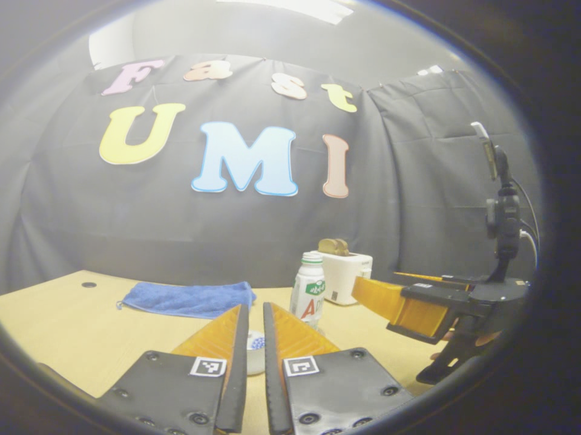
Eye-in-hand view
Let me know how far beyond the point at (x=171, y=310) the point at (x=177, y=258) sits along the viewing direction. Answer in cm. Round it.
About 20 cm.
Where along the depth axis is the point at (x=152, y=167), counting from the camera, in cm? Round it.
About 55 cm from the camera.
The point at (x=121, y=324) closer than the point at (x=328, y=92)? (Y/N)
Y.
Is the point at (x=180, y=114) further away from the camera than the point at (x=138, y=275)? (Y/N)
Y.
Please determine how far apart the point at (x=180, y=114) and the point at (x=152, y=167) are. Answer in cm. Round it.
About 29 cm, straight-line.
